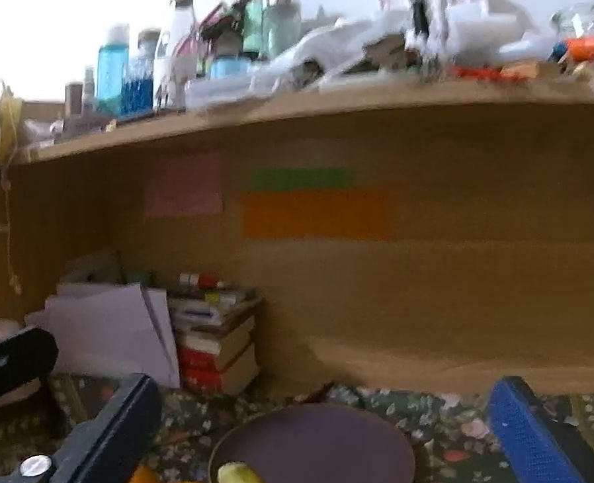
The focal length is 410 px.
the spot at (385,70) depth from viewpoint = 25.3 cm
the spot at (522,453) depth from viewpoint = 8.0 cm
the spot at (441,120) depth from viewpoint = 34.1 cm
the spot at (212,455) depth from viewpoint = 35.5 cm
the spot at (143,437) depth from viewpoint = 9.1 cm
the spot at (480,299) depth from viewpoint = 45.0 cm
